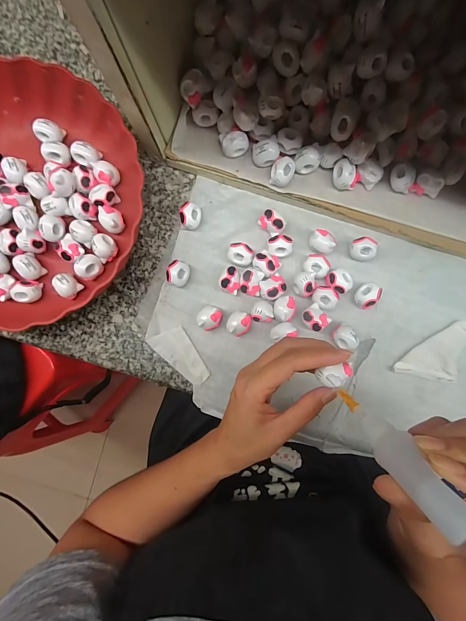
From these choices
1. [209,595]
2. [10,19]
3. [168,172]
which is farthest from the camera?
[10,19]

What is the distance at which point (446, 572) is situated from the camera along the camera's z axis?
21.7 centimetres

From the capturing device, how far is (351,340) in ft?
0.892

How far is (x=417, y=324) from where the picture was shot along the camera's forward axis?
0.283m

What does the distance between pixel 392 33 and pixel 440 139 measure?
0.313 feet

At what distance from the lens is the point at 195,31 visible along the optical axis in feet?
0.905

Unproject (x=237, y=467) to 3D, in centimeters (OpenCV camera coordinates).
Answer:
(0.4, 12.4, 21.9)

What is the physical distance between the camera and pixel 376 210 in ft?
0.935

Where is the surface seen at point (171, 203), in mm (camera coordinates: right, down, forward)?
(-64, -111, 320)

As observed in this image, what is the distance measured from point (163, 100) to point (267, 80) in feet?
0.306

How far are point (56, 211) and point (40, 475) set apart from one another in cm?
102.9

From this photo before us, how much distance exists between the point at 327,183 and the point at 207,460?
277 mm

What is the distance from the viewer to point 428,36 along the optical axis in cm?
27.3

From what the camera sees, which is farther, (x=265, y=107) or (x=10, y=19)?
(x=10, y=19)

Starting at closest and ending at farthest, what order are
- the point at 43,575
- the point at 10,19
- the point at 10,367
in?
the point at 43,575
the point at 10,19
the point at 10,367

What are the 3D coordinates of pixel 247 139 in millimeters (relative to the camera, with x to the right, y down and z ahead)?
(15, -159, 287)

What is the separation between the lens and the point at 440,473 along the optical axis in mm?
121

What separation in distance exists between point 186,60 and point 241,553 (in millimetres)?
407

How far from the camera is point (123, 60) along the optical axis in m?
0.210

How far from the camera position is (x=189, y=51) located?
0.924 feet

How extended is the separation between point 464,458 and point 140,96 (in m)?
0.314

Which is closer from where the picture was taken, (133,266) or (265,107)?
(265,107)

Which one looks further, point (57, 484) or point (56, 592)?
point (57, 484)
